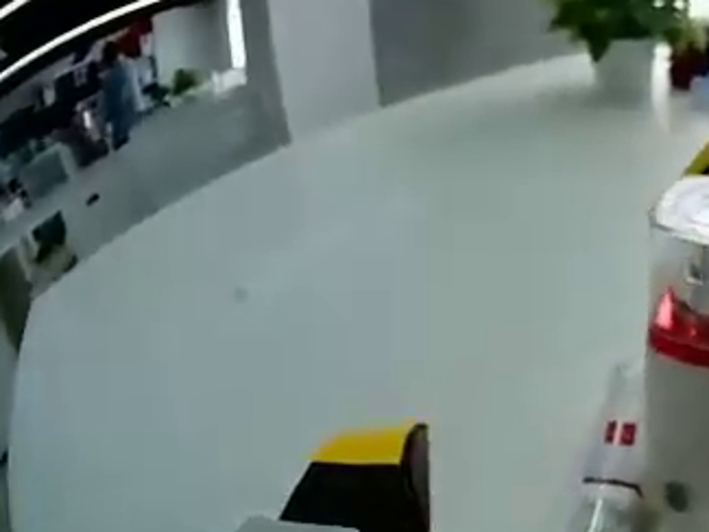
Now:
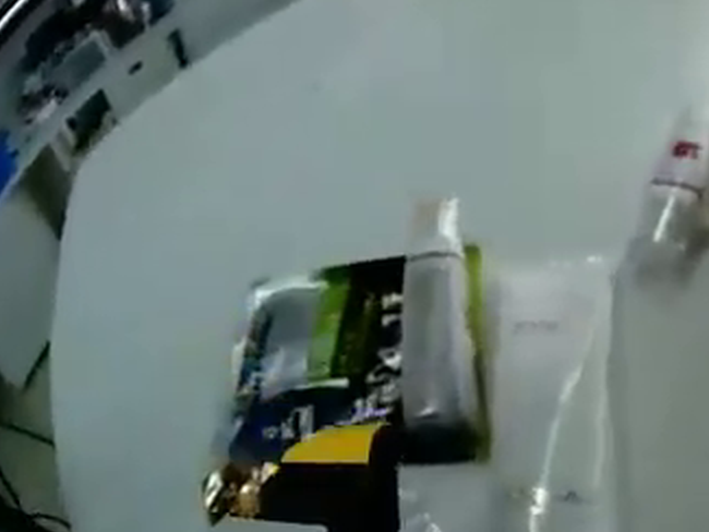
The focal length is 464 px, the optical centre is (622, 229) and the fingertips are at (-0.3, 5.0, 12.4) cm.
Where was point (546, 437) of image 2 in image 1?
out of view
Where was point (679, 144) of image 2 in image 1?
[612, 426]
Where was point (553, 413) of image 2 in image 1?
out of view
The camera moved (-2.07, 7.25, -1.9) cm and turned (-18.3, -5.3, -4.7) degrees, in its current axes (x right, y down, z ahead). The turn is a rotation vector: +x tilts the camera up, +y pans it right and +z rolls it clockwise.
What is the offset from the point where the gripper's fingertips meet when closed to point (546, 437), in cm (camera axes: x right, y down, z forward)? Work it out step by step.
Match in image 1: out of view, so can't triangulate
Depth by eye ≈ 15.2 cm
Right of the camera ≈ -2.7 cm
Down from the camera ≈ 7.4 cm
From the fingertips = (right, down, depth) − fingertips = (-2.7, 7.4, 15.2) − (-0.3, 5.0, 12.4) = (-2.4, 2.4, 2.8) cm
Between the fingers? no
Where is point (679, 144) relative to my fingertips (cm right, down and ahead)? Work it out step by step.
Match in image 1: (612, 426)
Lens distortion: too large to triangulate
Depth by eye ≈ 25.9 cm
Right of the camera = (x − centre x) × depth ÷ focal length = (679 − 622) × 25.9 ÷ 464 = 3.2 cm
Down from the camera = (y − centre y) × depth ÷ focal length = (144 − 229) × 25.9 ÷ 464 = -4.7 cm
From the fingertips = (right, down, depth) − fingertips = (3.2, -4.7, 25.9) − (-0.3, 5.0, 12.4) = (3.5, -9.7, 13.5) cm
Between the fingers? no
